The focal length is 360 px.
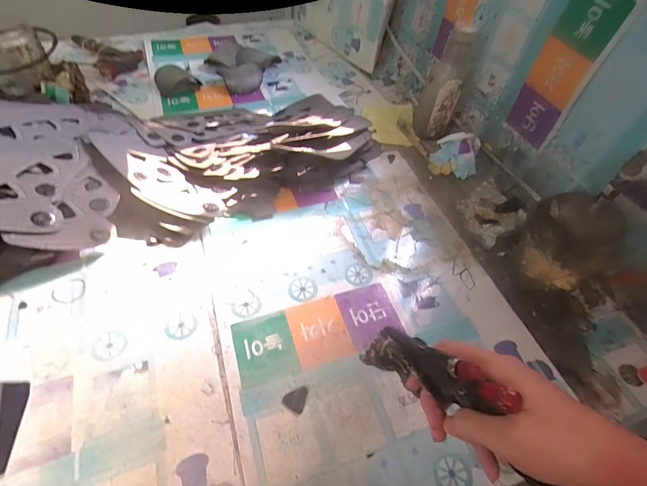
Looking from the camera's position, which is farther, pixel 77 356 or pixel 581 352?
pixel 581 352

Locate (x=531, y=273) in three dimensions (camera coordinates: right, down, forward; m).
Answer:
(0.291, 0.043, 0.501)

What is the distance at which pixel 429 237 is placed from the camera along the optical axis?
577 millimetres

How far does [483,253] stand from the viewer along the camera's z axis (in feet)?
1.821

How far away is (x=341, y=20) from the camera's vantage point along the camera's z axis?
941 mm

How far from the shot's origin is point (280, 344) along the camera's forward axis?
452mm

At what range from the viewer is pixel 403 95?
33.95 inches

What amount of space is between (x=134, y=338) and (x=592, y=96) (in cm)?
69.6

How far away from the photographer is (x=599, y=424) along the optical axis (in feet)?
0.793

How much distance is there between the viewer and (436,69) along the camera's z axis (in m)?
0.666

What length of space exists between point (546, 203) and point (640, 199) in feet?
0.438

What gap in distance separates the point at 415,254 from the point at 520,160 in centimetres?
28.5

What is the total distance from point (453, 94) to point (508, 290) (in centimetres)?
37.9

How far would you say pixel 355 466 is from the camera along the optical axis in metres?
0.374

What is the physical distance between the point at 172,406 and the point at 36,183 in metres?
0.346

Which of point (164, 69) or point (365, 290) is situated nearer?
point (365, 290)

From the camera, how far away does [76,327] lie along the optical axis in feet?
1.485

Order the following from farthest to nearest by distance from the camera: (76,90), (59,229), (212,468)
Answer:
(76,90) → (59,229) → (212,468)

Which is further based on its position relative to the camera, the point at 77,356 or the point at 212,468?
the point at 77,356

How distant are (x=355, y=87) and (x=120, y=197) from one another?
598 mm

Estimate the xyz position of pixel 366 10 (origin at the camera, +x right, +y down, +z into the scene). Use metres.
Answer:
(0.102, -0.551, 0.848)

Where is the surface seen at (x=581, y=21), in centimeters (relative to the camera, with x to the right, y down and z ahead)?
(35.7, -30.7, 49.6)

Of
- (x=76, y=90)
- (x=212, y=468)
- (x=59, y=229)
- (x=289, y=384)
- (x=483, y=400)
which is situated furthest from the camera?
(x=76, y=90)
